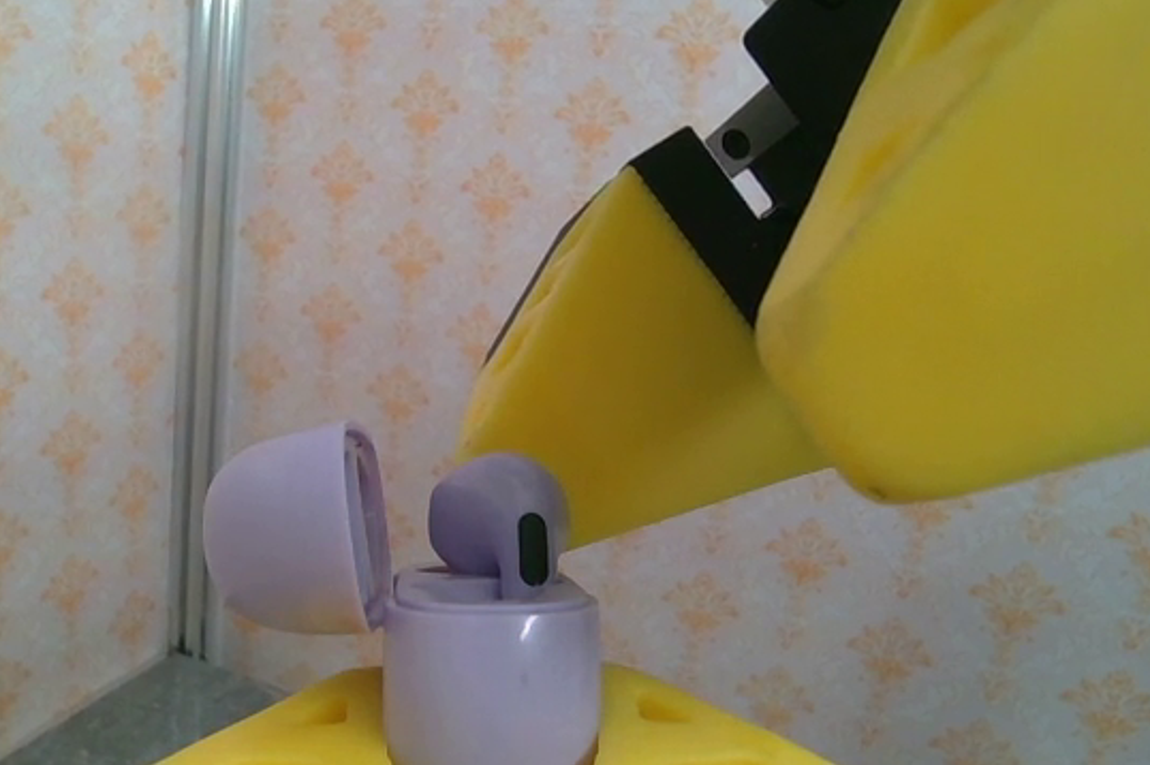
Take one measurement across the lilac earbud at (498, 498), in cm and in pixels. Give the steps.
Physical size ≈ 1.2 cm
Opposite edges: (498, 454), (498, 578)
Size in pixels = 578 − 454 = 124 px
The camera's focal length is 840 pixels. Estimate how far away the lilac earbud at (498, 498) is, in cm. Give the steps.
Depth = focal length × physical size / size in pixels = 840 × 1.2 / 124 = 8.1 cm
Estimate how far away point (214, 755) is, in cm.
6.9
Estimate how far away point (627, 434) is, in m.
0.12
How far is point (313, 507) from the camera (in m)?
0.07
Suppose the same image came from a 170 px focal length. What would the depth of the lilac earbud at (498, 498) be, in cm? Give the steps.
Depth = focal length × physical size / size in pixels = 170 × 1.2 / 124 = 1.6 cm
